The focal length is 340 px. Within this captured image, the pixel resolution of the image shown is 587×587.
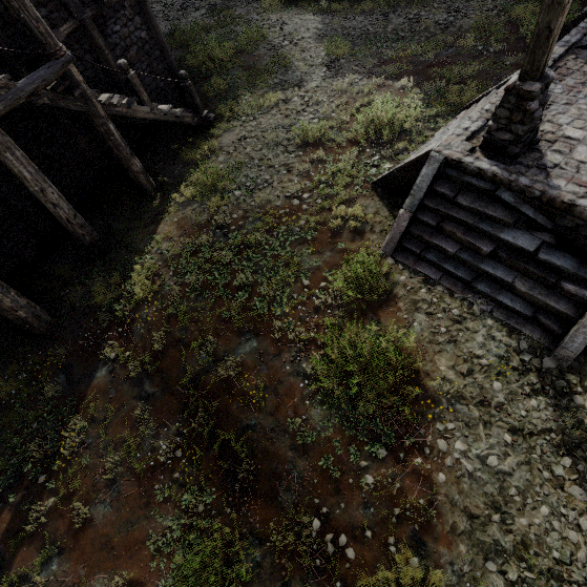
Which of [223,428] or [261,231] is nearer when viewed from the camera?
[223,428]

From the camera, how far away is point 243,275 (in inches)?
307

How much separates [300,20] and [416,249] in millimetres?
14082

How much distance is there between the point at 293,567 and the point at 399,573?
5.24ft

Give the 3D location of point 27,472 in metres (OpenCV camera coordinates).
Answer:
(-5.19, 3.48, 6.70)

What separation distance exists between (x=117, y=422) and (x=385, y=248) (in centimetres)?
680

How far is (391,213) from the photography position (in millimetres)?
8114

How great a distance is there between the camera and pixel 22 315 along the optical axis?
777cm

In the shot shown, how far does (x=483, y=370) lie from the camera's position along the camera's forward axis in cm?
577

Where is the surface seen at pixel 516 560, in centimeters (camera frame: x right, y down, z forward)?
(293, 350, 442)

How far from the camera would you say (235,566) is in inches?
210

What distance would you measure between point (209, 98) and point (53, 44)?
261 inches

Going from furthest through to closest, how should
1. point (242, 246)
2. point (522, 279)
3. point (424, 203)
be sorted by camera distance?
point (242, 246)
point (424, 203)
point (522, 279)

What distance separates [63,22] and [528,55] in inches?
445

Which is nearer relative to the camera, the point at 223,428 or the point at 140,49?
the point at 223,428

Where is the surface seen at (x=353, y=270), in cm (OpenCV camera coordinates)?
(122, -48, 680)

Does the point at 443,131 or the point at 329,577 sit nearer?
the point at 329,577

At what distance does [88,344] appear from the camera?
8.14m

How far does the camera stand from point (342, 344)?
251 inches

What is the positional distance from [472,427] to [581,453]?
1449mm

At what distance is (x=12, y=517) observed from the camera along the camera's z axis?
628 cm

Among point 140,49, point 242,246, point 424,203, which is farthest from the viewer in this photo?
point 140,49

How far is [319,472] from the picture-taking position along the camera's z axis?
5.53m
